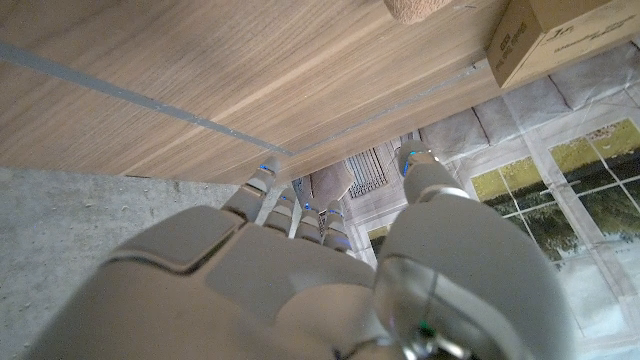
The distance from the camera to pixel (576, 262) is 53.7 cm.
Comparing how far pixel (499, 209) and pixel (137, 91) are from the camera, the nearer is pixel (137, 91).
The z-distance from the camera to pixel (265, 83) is 29.5 cm.
